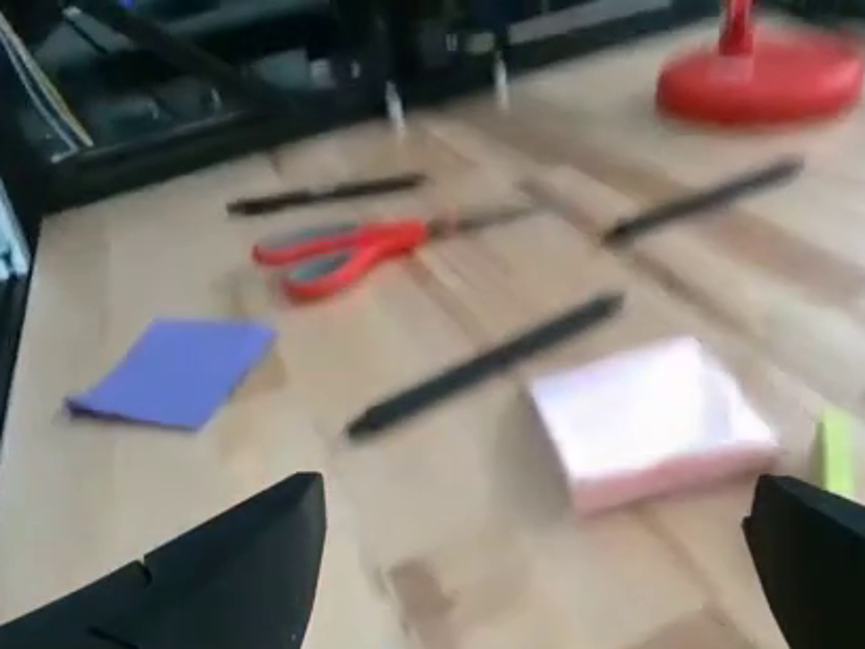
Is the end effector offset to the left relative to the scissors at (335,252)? no
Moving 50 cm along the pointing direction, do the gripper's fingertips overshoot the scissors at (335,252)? yes
